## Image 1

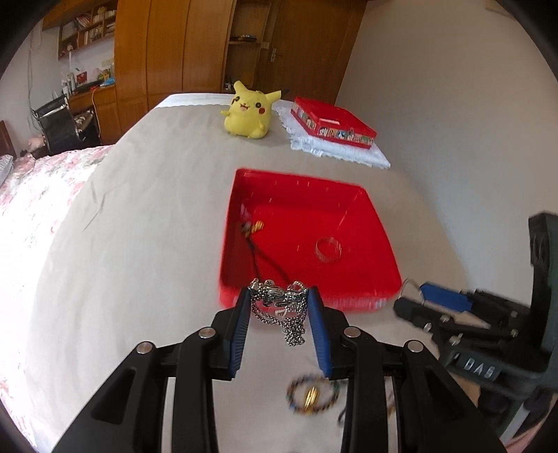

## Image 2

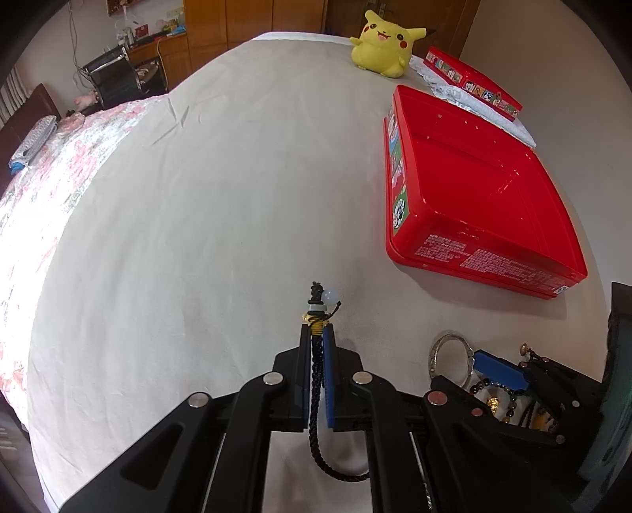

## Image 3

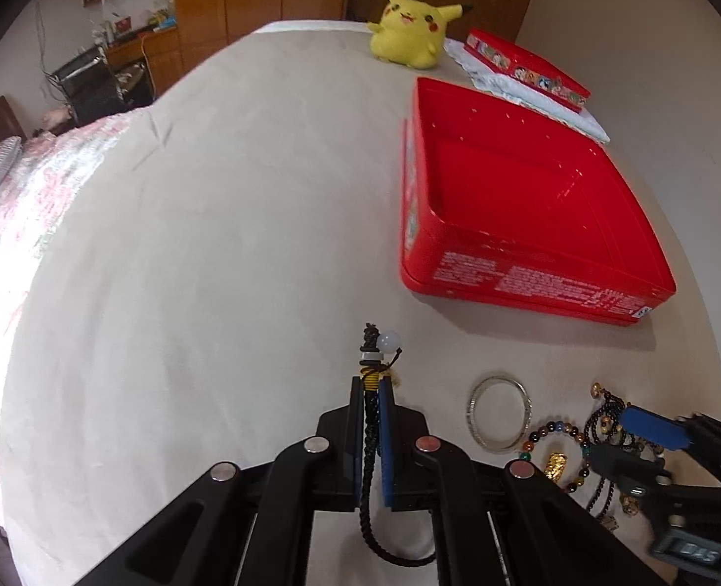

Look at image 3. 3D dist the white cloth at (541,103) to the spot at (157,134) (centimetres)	63.9
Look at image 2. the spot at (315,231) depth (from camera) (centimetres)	19.7
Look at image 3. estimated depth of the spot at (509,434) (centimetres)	16.1
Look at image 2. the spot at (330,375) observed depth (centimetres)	7.9
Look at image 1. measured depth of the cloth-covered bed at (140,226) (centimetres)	31.5
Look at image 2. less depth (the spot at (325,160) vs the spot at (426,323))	spot at (426,323)
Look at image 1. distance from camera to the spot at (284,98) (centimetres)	220.8
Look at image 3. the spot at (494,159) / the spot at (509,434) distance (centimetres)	29.0
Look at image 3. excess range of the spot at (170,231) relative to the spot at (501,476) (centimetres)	14.5
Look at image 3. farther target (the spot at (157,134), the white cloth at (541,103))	white cloth at (541,103)
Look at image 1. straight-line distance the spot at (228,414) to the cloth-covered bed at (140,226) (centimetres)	32.2
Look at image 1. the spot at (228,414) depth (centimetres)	18.3
